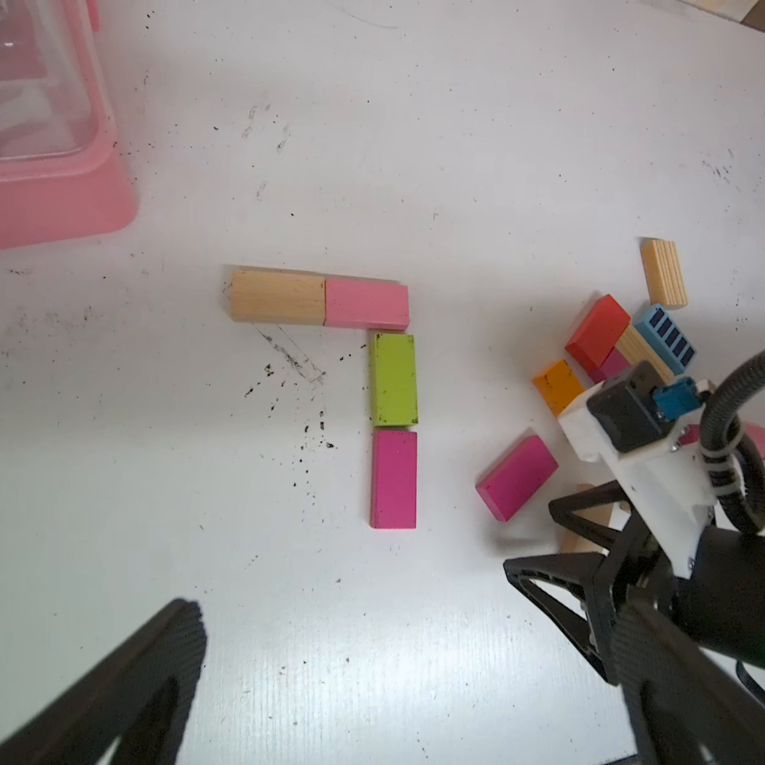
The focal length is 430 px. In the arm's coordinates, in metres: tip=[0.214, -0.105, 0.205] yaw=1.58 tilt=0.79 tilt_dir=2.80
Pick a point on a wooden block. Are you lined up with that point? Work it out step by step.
Wooden block: at (271, 296)
Going straight down, the gripper lands at: (314, 545)
Gap right in the picture ≈ -0.039 m
Gap up in the picture ≈ 0.147 m
Picture right, in the arm's axes = (cos(yaw), sin(yaw)) = (cos(1.58), sin(1.58)) = (-0.009, 1.000)
Picture up, in the arm's axes = (-sin(yaw), cos(yaw)) = (-1.000, -0.009)
Move = gap right × picture right + gap up × picture up = -0.039 × (-0.009, 1.000) + 0.147 × (-1.000, -0.009) = (-0.147, -0.040) m
Target = tip + move = (0.214, -0.105) + (-0.147, -0.040) = (0.067, -0.145) m
Length of the move = √((-0.147)² + (-0.040)²) = 0.152 m
Lined up (within 0.02 m)? 0.152 ≥ 0.02, so no
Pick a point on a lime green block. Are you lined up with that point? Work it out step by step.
Lime green block: at (394, 378)
Going straight down, the gripper lands at: (314, 545)
Gap right in the picture ≈ 0.047 m
Gap up in the picture ≈ 0.102 m
Picture right, in the arm's axes = (cos(yaw), sin(yaw)) = (cos(1.58), sin(1.58)) = (-0.009, 1.000)
Picture up, in the arm's axes = (-sin(yaw), cos(yaw)) = (-1.000, -0.009)
Move = gap right × picture right + gap up × picture up = 0.047 × (-0.009, 1.000) + 0.102 × (-1.000, -0.009) = (-0.102, 0.046) m
Target = tip + move = (0.214, -0.105) + (-0.102, 0.046) = (0.112, -0.059) m
Length of the move = √((-0.102)² + 0.046²) = 0.112 m
Lined up (within 0.02 m)? 0.112 ≥ 0.02, so no
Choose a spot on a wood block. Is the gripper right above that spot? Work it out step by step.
Wood block: at (360, 304)
Going straight down, the gripper lands at: (314, 545)
Gap right in the picture ≈ 0.020 m
Gap up in the picture ≈ 0.149 m
Picture right, in the arm's axes = (cos(yaw), sin(yaw)) = (cos(1.58), sin(1.58)) = (-0.009, 1.000)
Picture up, in the arm's axes = (-sin(yaw), cos(yaw)) = (-1.000, -0.009)
Move = gap right × picture right + gap up × picture up = 0.020 × (-0.009, 1.000) + 0.149 × (-1.000, -0.009) = (-0.149, 0.019) m
Target = tip + move = (0.214, -0.105) + (-0.149, 0.019) = (0.065, -0.086) m
Length of the move = √((-0.149)² + 0.019²) = 0.150 m
Lined up (within 0.02 m)? 0.150 ≥ 0.02, so no
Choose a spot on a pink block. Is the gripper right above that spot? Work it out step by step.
Pink block: at (526, 468)
Going straight down, the gripper lands at: (314, 545)
Gap right in the picture ≈ 0.151 m
Gap up in the picture ≈ 0.047 m
Picture right, in the arm's axes = (cos(yaw), sin(yaw)) = (cos(1.58), sin(1.58)) = (-0.009, 1.000)
Picture up, in the arm's axes = (-sin(yaw), cos(yaw)) = (-1.000, -0.009)
Move = gap right × picture right + gap up × picture up = 0.151 × (-0.009, 1.000) + 0.047 × (-1.000, -0.009) = (-0.048, 0.151) m
Target = tip + move = (0.214, -0.105) + (-0.048, 0.151) = (0.166, 0.046) m
Length of the move = √((-0.048)² + 0.151²) = 0.158 m
Lined up (within 0.02 m)? 0.158 ≥ 0.02, so no
